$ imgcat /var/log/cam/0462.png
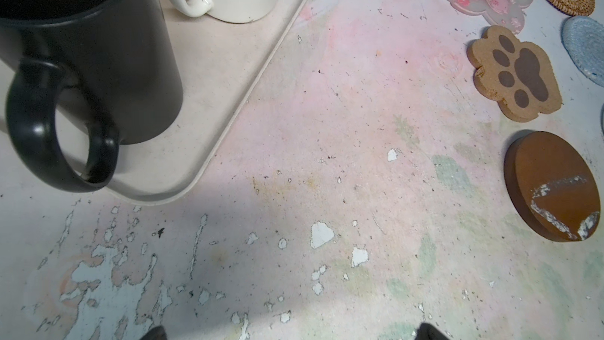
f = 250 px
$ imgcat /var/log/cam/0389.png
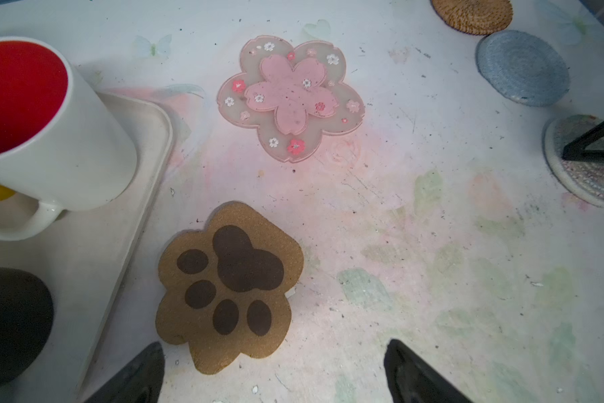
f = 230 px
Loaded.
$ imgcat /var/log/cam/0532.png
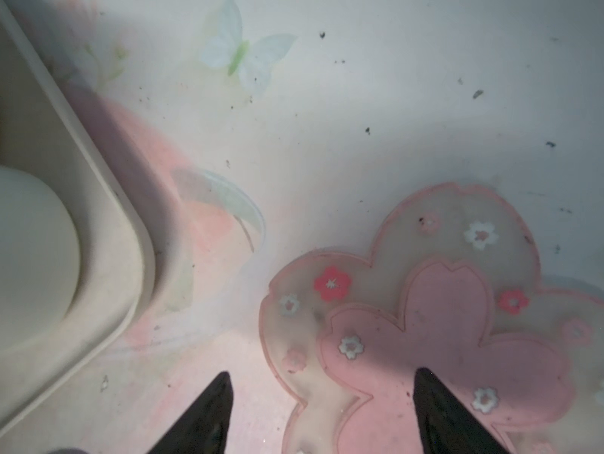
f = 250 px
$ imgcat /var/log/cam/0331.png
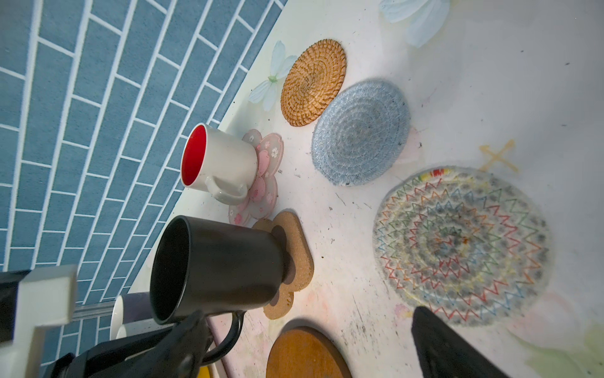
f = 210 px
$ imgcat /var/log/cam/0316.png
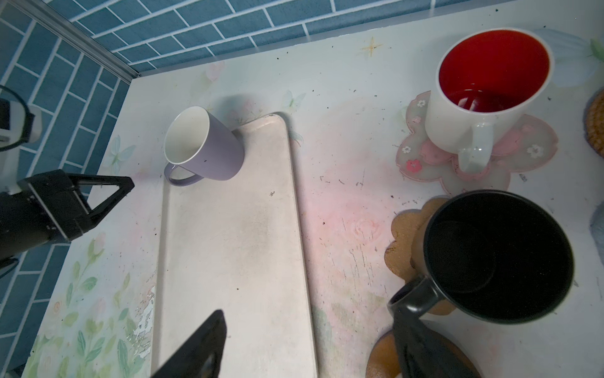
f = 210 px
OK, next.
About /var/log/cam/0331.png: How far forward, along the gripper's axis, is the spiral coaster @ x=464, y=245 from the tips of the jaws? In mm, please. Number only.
54

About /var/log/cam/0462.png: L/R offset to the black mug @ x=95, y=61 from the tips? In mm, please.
left: 86

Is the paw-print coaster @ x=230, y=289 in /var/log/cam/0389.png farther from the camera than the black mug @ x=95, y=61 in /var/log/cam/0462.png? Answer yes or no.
yes

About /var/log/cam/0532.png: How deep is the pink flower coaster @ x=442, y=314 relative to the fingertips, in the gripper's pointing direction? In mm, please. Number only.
23

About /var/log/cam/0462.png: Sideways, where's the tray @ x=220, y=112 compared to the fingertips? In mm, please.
left: 57

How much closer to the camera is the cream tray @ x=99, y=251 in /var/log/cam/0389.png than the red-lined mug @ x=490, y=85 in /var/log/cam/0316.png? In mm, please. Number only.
49

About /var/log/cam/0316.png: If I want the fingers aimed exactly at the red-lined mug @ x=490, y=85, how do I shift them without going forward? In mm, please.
right: 206 and up: 85

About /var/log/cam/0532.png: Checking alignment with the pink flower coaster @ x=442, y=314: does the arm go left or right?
right

